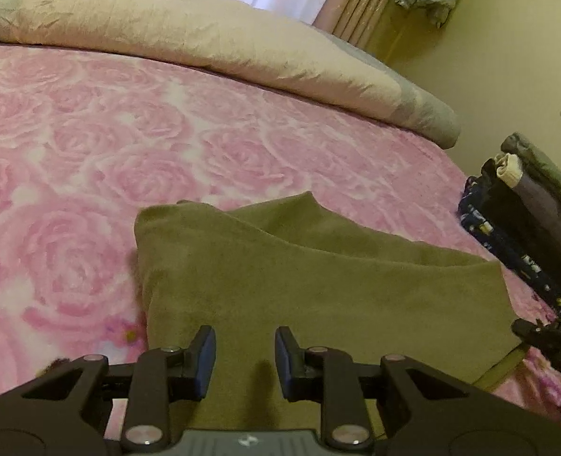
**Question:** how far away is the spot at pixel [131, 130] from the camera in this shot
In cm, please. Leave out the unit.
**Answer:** 34.7

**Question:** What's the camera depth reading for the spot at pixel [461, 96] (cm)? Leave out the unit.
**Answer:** 177.2

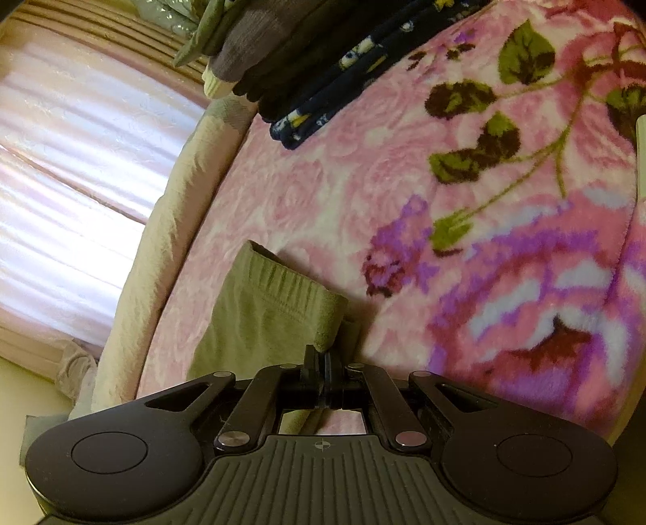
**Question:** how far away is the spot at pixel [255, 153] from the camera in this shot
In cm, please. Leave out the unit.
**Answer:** 53.0

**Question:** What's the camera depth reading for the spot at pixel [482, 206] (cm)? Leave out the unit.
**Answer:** 12.7

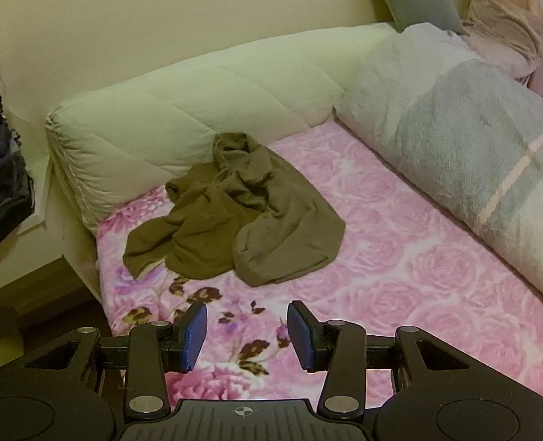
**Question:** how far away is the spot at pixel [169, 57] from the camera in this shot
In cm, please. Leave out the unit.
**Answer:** 87.5

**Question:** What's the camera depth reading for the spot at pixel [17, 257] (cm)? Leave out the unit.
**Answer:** 65.3

